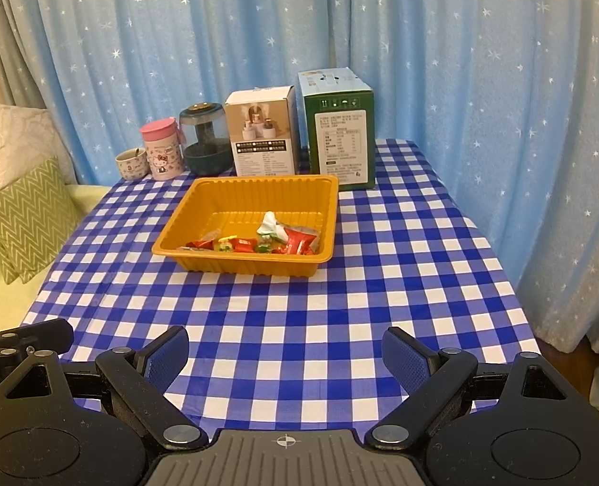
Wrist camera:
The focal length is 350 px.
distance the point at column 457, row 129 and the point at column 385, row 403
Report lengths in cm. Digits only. 78.7
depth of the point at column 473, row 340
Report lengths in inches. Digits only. 15.7
